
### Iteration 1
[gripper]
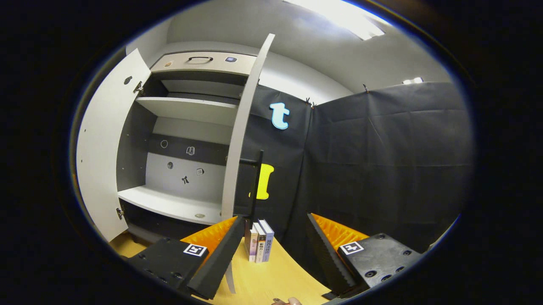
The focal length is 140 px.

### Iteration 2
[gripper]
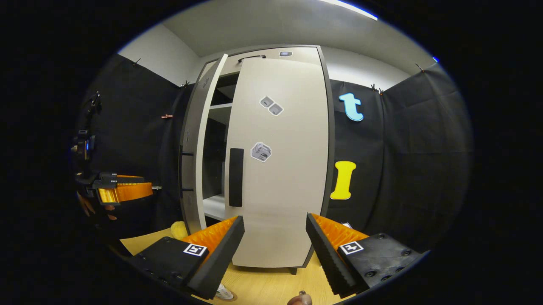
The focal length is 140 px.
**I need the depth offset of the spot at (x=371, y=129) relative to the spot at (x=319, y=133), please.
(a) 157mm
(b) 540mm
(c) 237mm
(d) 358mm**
b

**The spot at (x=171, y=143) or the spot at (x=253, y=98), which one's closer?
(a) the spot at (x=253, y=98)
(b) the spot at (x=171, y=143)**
a

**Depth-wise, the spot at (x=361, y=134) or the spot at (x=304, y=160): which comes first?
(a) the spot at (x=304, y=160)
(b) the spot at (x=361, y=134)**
a

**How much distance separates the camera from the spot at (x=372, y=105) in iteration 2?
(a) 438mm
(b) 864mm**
b

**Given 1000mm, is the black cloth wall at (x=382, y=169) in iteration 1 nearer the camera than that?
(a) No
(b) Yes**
b

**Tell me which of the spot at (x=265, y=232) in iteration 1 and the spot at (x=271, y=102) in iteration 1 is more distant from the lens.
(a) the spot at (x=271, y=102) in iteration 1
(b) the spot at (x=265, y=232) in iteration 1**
a

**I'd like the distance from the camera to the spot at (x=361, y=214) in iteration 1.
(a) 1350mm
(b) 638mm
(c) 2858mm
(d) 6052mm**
b

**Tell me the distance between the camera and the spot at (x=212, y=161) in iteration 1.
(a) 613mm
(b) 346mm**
a

